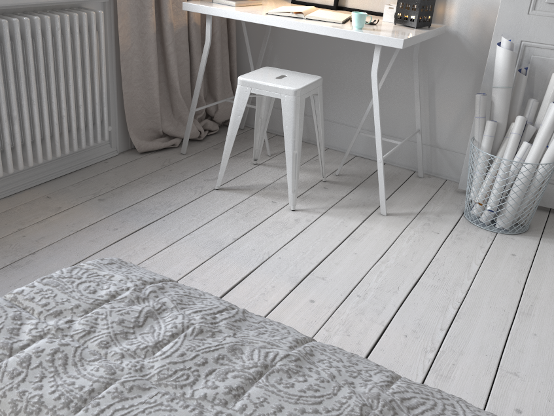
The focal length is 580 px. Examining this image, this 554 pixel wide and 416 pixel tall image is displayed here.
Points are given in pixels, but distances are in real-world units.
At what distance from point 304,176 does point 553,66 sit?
1.25m

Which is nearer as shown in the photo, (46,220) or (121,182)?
(46,220)

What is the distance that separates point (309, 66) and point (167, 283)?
8.08ft

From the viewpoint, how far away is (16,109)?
7.48 feet

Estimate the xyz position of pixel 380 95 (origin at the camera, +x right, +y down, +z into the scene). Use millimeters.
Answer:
(555, -604, 3086)

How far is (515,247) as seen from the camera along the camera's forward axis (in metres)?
2.42

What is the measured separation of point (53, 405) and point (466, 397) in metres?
1.24

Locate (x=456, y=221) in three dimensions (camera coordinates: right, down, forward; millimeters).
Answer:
(809, 59, 2606)

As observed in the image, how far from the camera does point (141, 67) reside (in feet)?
9.39

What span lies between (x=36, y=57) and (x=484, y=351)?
199 centimetres

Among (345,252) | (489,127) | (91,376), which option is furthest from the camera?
(489,127)

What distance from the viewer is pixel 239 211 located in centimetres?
253

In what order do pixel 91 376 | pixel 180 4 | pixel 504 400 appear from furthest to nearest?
pixel 180 4 > pixel 504 400 > pixel 91 376

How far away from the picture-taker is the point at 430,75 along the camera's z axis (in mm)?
2915

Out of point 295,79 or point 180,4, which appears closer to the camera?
point 295,79

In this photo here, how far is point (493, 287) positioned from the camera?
2.12 meters

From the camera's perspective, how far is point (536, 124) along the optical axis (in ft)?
8.33

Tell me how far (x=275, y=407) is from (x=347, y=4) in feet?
8.45

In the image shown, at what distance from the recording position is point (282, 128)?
3.47m

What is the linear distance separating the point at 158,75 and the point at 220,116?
0.49 metres

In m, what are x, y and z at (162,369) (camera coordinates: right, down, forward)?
(-0.15, 0.21, 0.75)

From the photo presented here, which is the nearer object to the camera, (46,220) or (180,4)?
(46,220)

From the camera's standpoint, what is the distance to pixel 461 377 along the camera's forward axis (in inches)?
66.0
